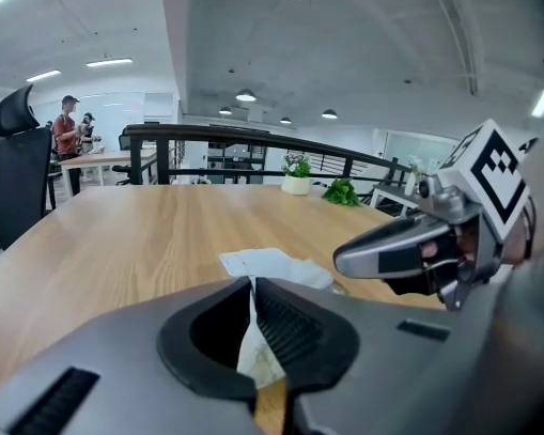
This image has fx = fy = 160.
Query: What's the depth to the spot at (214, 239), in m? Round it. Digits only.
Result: 0.32
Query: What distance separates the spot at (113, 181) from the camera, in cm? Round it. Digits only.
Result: 230
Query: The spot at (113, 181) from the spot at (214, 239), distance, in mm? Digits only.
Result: 3698
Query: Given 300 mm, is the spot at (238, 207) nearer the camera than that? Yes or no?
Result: No
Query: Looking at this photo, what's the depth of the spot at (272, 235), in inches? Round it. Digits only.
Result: 15
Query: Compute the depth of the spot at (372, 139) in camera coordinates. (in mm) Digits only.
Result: 4632
